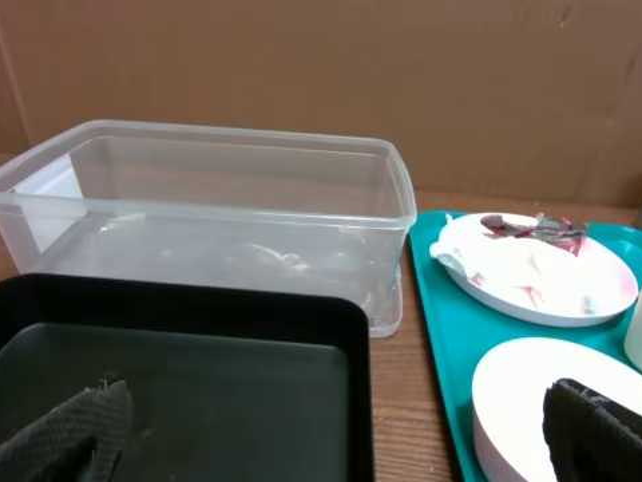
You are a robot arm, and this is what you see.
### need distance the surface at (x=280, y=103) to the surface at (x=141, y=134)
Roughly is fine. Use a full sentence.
In the real scene, the surface at (x=280, y=103) and the surface at (x=141, y=134) are separated by 19 cm, point to point.

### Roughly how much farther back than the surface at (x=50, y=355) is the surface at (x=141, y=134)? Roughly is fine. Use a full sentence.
The surface at (x=141, y=134) is more remote from the camera than the surface at (x=50, y=355) by 14 cm.

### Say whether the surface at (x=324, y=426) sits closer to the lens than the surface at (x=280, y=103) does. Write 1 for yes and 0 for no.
1

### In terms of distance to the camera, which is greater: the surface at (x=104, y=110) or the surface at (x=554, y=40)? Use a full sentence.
Checking the surface at (x=104, y=110) against the surface at (x=554, y=40), the farther from the camera turns out to be the surface at (x=104, y=110).

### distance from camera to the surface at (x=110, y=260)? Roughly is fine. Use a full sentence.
From the lens, the surface at (x=110, y=260) is about 34 cm away.

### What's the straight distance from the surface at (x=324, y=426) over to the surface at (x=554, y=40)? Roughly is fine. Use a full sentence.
The surface at (x=554, y=40) lies at a distance from the surface at (x=324, y=426) of about 51 cm.

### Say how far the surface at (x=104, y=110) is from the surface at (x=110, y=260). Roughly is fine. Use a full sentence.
The distance from the surface at (x=104, y=110) to the surface at (x=110, y=260) is 36 cm.

